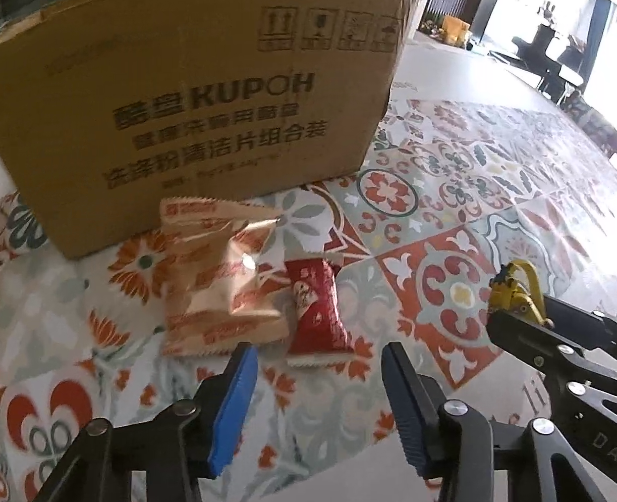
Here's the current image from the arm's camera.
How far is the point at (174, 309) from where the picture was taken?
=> about 5.6 inches
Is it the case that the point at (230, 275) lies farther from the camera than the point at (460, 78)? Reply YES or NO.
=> NO
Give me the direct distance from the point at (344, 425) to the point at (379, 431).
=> about 0.8 inches
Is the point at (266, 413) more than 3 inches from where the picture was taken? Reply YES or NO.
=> YES
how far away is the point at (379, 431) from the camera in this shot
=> about 5.4 inches
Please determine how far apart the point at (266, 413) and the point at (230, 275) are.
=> about 2.8 inches
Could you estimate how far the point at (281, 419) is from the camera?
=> about 5.3 inches
